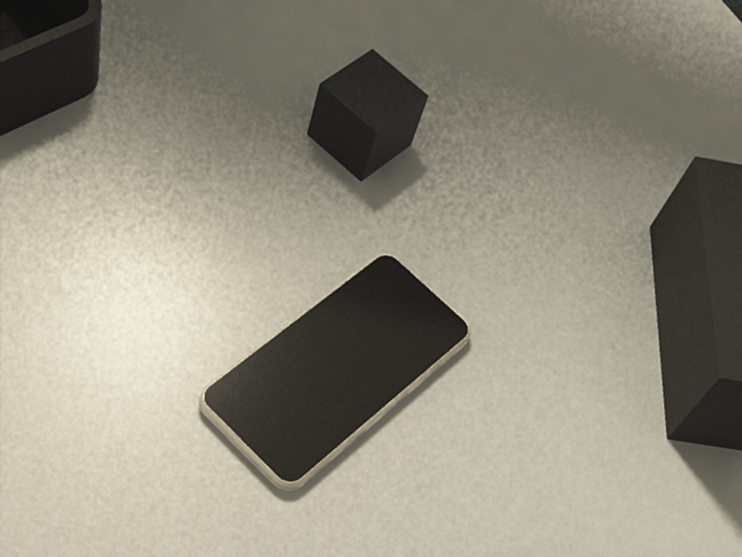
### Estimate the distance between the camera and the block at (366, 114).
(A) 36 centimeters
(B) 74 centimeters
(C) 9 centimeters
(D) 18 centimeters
(B) 74 centimeters

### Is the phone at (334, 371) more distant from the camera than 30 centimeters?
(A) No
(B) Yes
(B) Yes

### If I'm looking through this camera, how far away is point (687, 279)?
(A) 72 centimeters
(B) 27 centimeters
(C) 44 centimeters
(A) 72 centimeters

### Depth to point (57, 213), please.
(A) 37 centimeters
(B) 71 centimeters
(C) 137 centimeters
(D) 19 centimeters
(B) 71 centimeters

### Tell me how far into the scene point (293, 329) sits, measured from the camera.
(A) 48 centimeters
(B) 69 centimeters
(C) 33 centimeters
(B) 69 centimeters

